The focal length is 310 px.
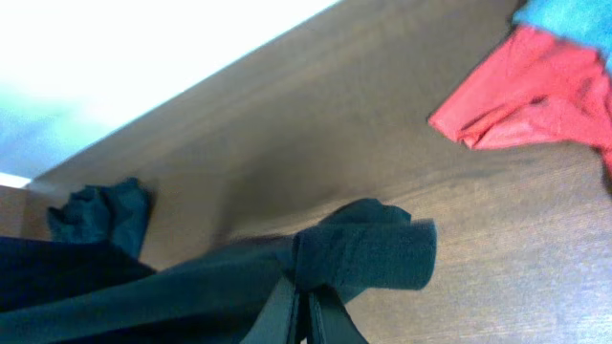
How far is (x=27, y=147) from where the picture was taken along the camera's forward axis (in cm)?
82.4

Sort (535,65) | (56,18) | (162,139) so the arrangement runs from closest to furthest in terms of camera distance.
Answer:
1. (535,65)
2. (56,18)
3. (162,139)

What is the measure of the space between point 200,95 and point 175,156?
150 mm

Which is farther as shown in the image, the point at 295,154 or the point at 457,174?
the point at 295,154

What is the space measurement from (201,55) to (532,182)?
0.633 m

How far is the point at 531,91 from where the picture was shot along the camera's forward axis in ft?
1.317

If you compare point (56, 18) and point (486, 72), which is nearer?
point (486, 72)

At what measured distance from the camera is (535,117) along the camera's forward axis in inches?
14.96

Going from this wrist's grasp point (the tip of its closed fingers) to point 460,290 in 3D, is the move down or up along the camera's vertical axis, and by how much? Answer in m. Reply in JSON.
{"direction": "down", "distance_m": 0.114}

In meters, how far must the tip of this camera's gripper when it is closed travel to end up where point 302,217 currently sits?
0.417

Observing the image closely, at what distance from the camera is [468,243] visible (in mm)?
395

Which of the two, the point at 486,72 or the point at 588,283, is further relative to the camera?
the point at 486,72

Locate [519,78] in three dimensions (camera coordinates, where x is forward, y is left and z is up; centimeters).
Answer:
(41.3, -29.1, 12.4)

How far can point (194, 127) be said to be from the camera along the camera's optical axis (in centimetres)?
68.7

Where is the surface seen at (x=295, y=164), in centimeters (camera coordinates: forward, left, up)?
(54.4, 1.4, 1.1)

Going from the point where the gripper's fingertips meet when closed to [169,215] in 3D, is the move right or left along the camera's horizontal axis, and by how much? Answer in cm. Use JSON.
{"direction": "left", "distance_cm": 28.0}

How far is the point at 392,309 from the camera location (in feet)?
1.358

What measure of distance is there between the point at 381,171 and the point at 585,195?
24.0 centimetres

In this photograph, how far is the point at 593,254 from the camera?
1.112ft

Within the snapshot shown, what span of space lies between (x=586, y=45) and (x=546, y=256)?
0.872 ft

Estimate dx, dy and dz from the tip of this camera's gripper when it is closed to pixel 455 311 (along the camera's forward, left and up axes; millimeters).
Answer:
(286, -189, -138)

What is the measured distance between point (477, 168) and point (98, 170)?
0.870m

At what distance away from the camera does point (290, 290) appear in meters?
0.076

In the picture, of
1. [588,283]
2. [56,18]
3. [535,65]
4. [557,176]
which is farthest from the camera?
[56,18]

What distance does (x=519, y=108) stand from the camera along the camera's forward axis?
0.395 meters

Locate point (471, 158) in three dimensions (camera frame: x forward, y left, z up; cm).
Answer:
(42.0, -22.9, 1.8)

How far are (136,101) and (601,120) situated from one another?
2.815 feet
